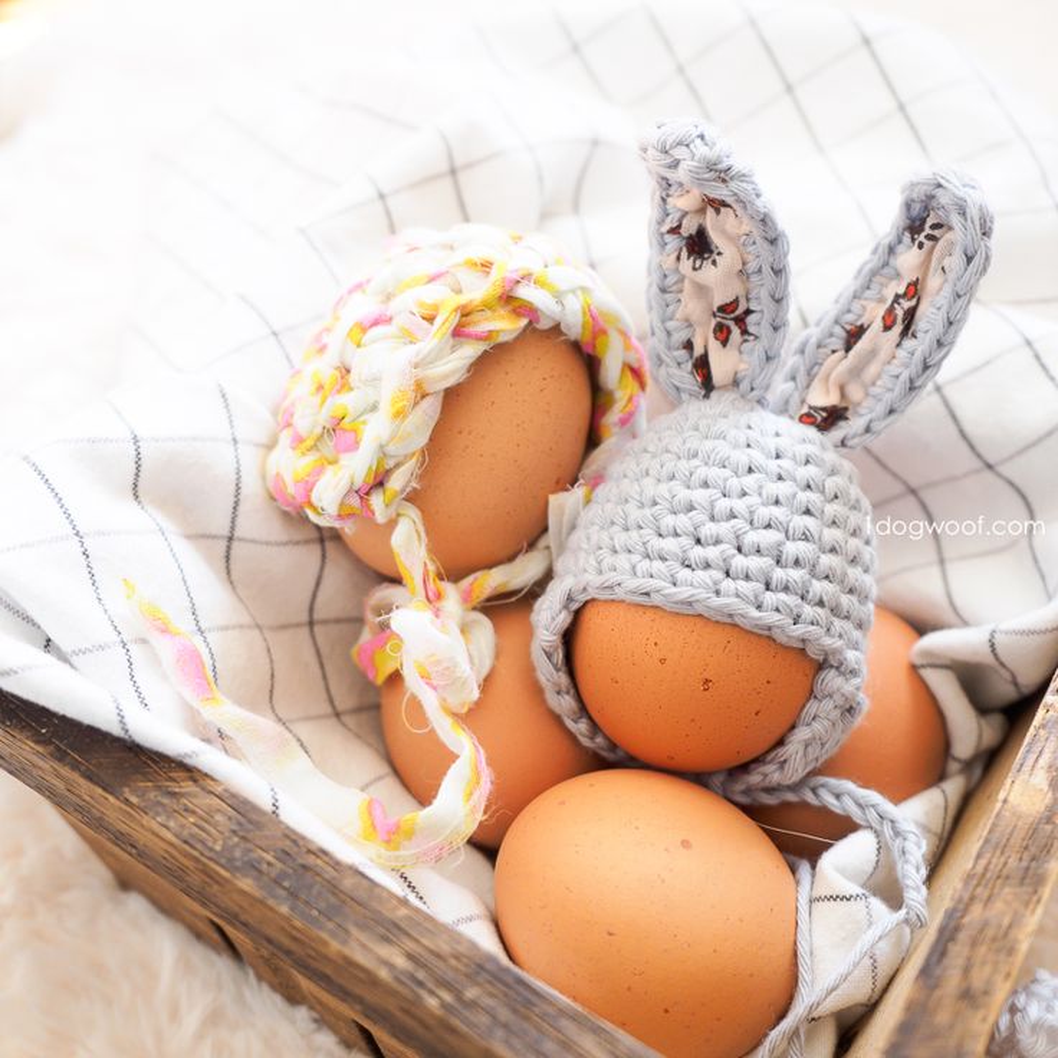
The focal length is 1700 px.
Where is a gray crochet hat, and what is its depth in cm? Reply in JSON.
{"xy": [764, 439], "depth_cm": 28.9}
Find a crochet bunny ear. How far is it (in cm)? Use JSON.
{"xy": [710, 268], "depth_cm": 29.2}
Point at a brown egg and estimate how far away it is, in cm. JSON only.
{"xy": [873, 745], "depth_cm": 31.0}
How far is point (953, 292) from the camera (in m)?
0.282
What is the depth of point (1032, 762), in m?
0.265
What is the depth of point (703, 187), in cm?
27.8
